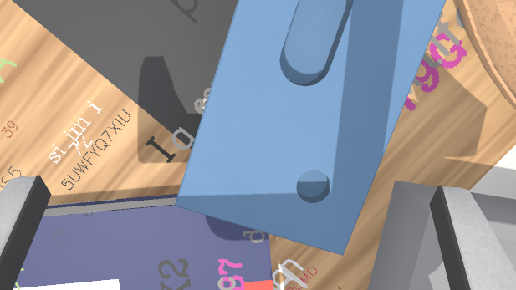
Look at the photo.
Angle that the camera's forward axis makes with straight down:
13 deg
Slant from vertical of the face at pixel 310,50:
90 deg
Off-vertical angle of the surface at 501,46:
64 deg
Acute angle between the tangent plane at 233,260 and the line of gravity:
90 deg
